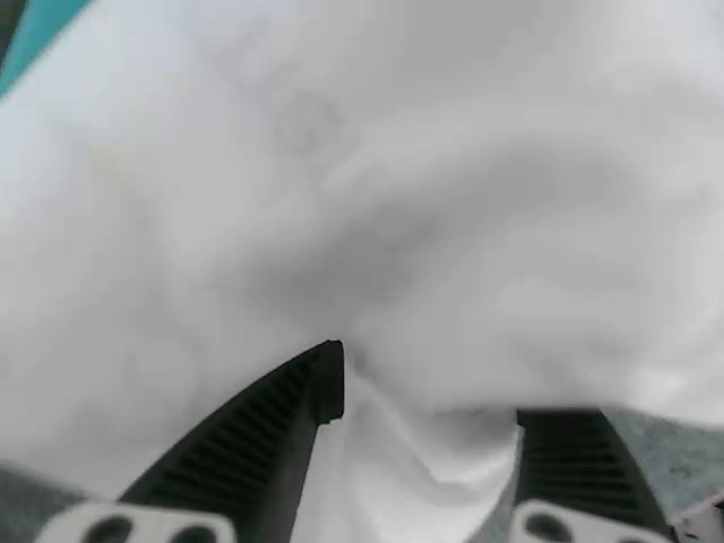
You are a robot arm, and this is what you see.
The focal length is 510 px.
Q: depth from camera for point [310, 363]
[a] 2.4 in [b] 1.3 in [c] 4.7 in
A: c
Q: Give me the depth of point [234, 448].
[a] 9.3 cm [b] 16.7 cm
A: a
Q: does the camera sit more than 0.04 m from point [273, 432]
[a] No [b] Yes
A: b
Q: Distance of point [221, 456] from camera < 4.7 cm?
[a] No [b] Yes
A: a
